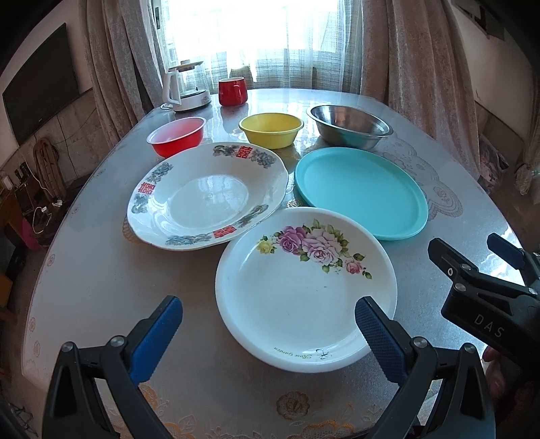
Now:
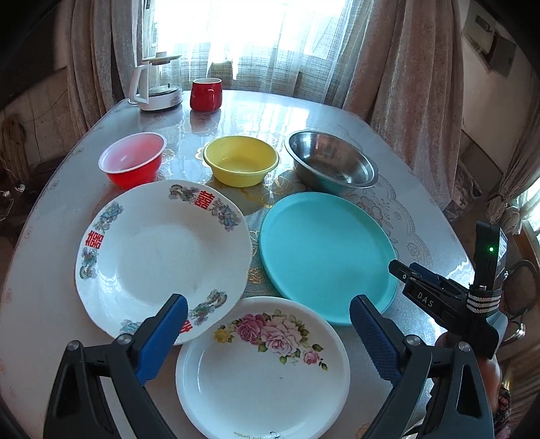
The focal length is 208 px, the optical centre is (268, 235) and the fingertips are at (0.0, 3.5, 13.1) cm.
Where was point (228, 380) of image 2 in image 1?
[271, 289]
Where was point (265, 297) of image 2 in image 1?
[302, 209]
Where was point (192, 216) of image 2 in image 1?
[235, 165]
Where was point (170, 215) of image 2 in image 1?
[214, 168]
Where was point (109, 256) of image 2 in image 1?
[159, 199]
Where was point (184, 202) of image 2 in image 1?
[227, 157]
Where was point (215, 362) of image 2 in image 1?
[257, 271]
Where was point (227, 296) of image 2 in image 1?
[268, 206]
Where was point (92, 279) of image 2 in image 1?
[143, 213]
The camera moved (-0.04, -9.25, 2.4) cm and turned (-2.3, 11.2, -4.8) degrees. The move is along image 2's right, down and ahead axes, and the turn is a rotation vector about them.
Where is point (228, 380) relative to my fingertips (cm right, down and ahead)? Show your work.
In image 1: (271, 289)
Lens distortion: too large to triangulate
Depth ~ 15.3 cm
Right of the camera ~ -3.6 cm
Down from the camera ~ 13.1 cm
Offset = (right, down, depth) - fingertips = (-3.6, 13.1, 15.3) - (0.0, 3.5, 13.1) = (-3.6, 9.6, 2.2) cm
Between the fingers? no
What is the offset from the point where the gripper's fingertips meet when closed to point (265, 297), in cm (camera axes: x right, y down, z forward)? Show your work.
In image 1: (302, 209)
Lens distortion: small
With the camera's turn undone = (302, 209) rotated by (2.3, -11.2, 4.8) degrees = (264, 202)
Parallax in y = 202 - 297 = -95 px
Pixels from centre = 202 - 235 = -33 px
Depth = (focal length * move down - pixels from centre * move ahead) / parallax = (208 * (-9.25) - (-33) * 2.4) / (-95) = (-1924 - (-79.2)) / (-95) = -1844.8 / (-95) = 19.4 cm
Right of the camera = (x - centre x) * depth / focal length = (265 - 268) * 19.4 / 208 = -0.3 cm
Down from the camera = (y - centre y) * depth / focal length = (297 - 235) * 19.4 / 208 = 5.8 cm
Offset = (right, down, depth) - fingertips = (-0.3, 5.8, 19.4) - (0.0, 3.5, 13.1) = (-0.3, 2.3, 6.3) cm
Between the fingers? no
